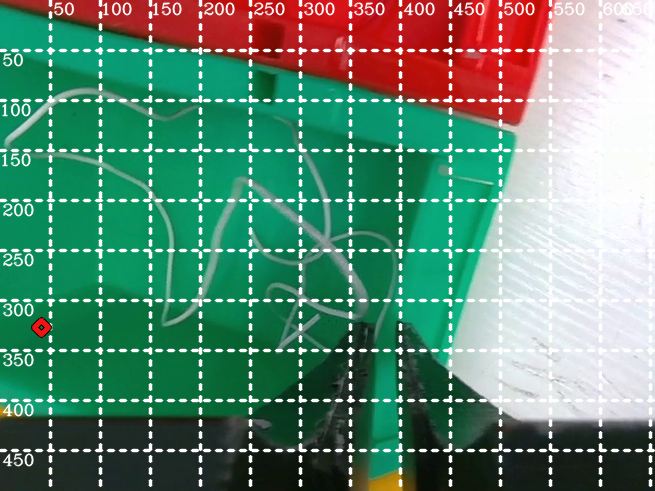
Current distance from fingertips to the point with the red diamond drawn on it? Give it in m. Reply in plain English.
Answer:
Around 0.140 metres to the point with the red diamond drawn on it.
